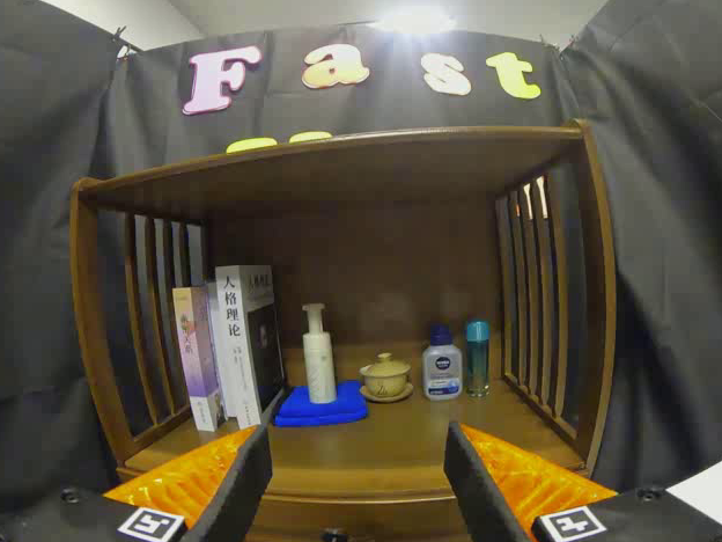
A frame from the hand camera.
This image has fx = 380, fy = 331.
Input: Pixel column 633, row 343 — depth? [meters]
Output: 0.805
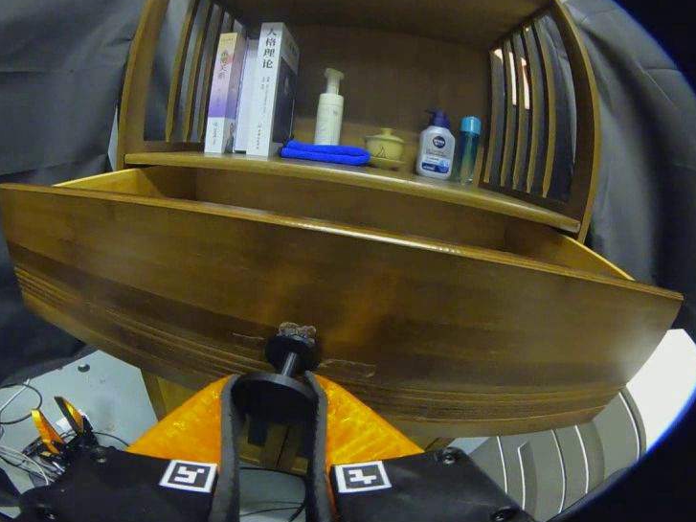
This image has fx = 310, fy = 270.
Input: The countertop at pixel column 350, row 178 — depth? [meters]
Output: 0.281
